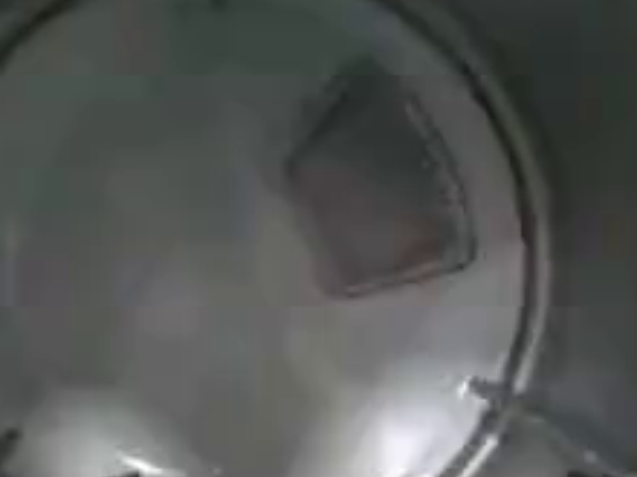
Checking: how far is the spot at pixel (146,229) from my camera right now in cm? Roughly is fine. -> 6 centimetres.
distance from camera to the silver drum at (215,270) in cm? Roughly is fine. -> 6 centimetres.
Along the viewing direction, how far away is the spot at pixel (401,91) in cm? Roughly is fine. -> 6 centimetres.
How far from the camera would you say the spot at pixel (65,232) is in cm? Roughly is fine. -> 5 centimetres.
